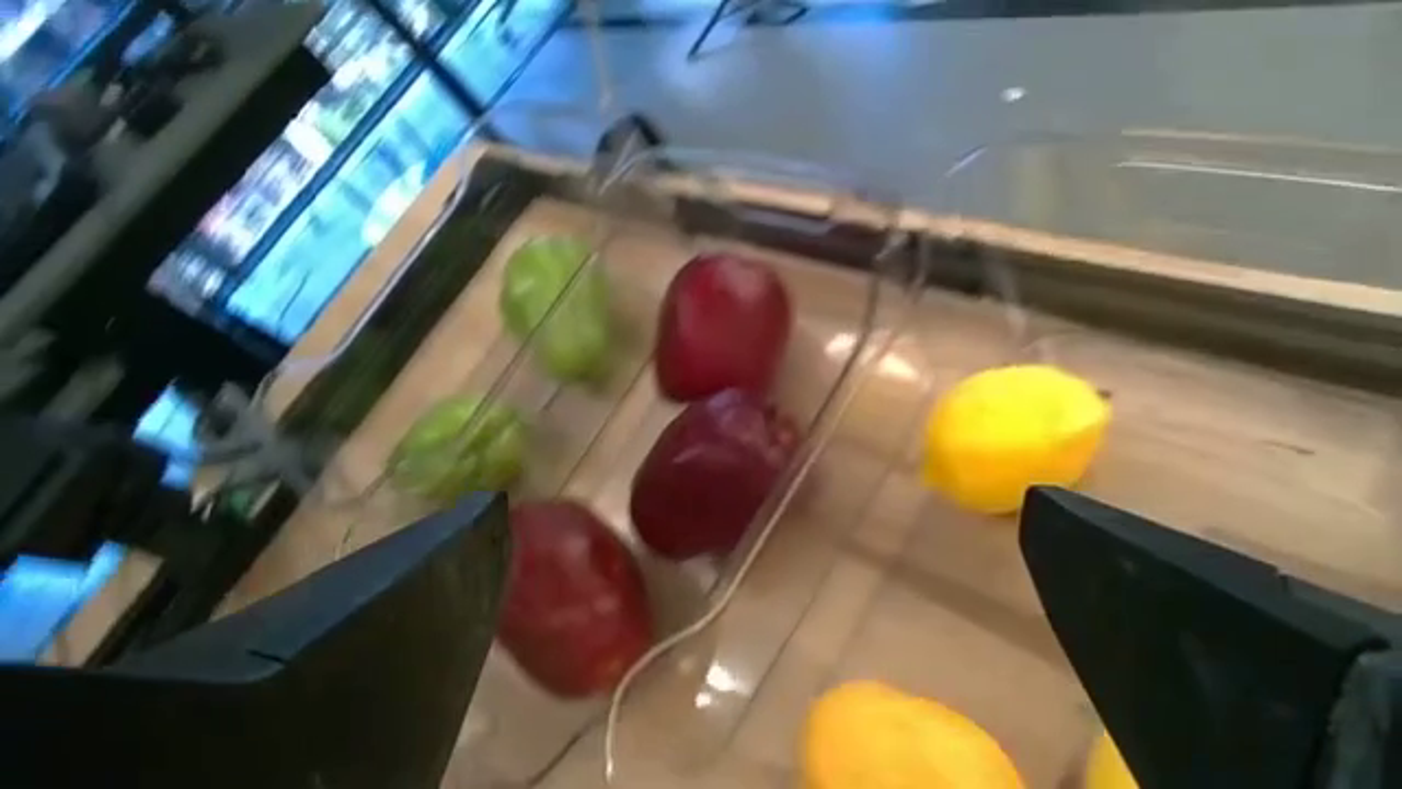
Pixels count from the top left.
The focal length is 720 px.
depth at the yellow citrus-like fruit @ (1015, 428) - 26 cm.
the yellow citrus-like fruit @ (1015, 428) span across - 6 cm.
